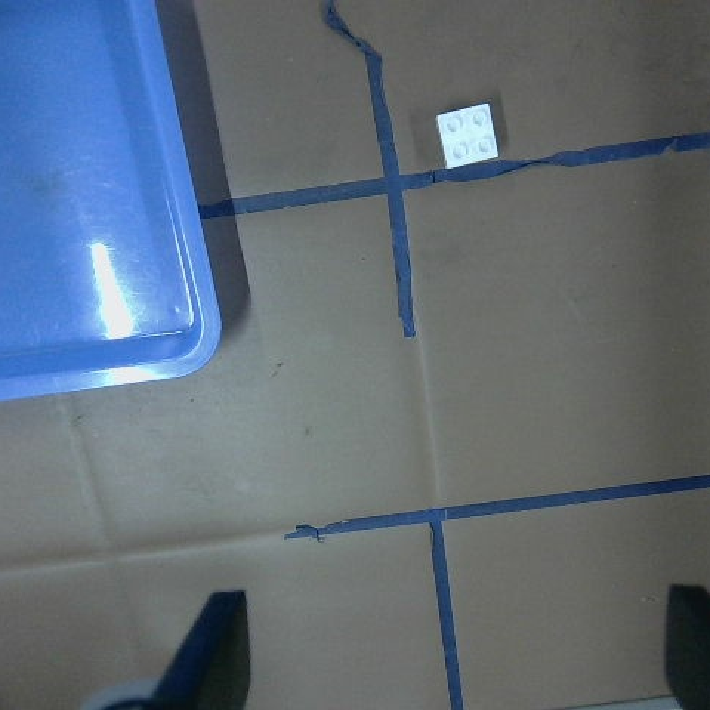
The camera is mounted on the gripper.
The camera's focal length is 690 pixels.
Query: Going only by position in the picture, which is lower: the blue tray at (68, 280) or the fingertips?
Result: The fingertips
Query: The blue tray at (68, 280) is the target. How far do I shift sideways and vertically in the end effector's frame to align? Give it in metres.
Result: Left 0.236 metres, up 0.074 metres
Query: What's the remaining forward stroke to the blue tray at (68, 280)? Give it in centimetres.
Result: Around 30.9 centimetres
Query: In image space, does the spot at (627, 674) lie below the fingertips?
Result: Yes
